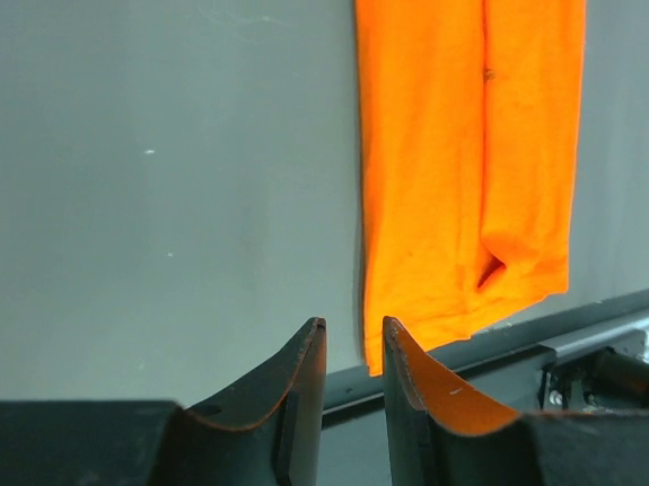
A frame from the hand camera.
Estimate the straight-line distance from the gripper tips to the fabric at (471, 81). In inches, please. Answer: Close to 9.0 in.
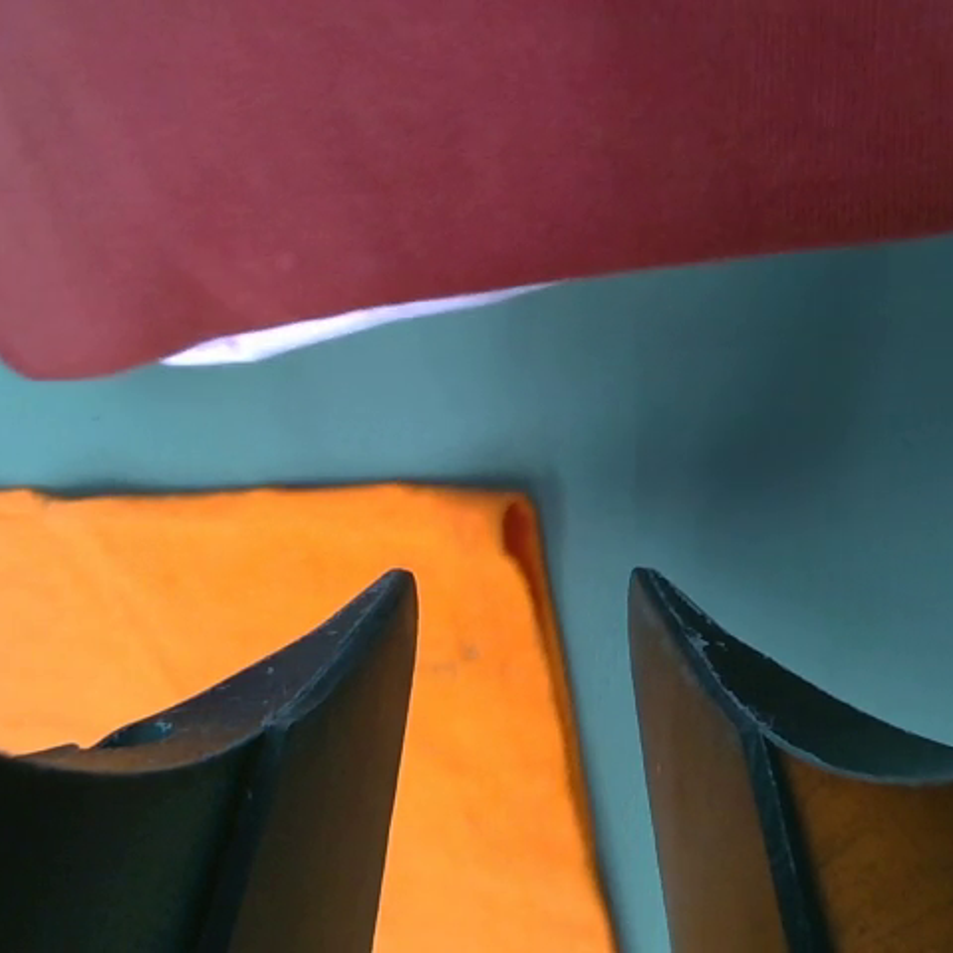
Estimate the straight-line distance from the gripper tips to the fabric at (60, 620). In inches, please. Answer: Close to 8.8 in.
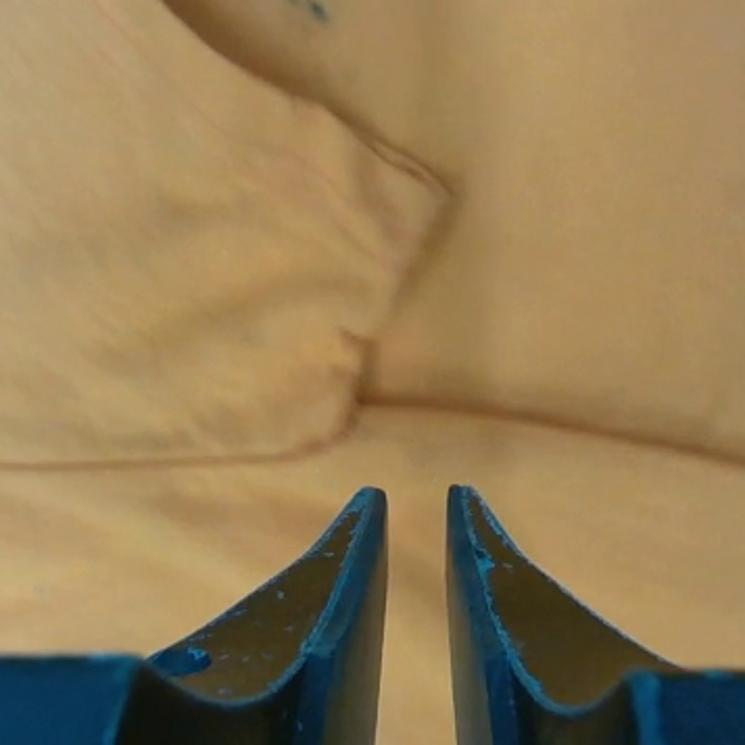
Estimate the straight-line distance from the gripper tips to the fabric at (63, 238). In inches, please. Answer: Close to 4.2 in.
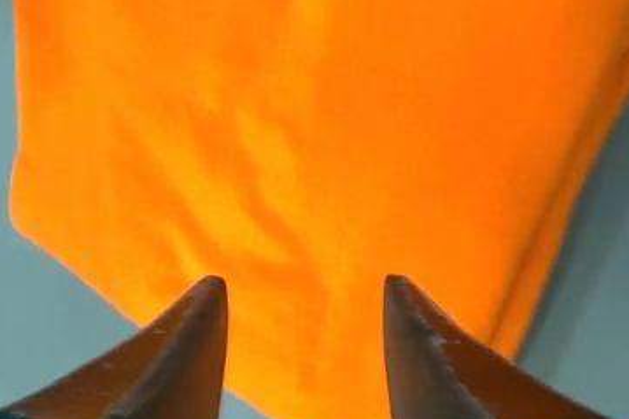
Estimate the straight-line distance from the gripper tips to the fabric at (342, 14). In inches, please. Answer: Close to 3.1 in.
